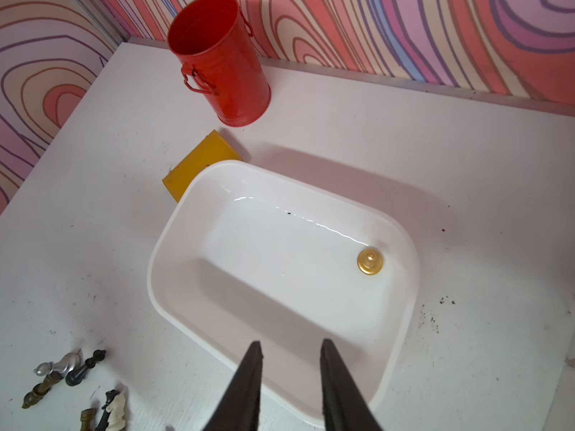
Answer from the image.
In terms of distance to the camera, between the point at (37,79) and the point at (574,325) the larger belongs to the point at (37,79).
From where the picture was taken, the point at (47,329) is about 352 millimetres away.
The distance between the lens and the point at (438,160) is 281 millimetres.
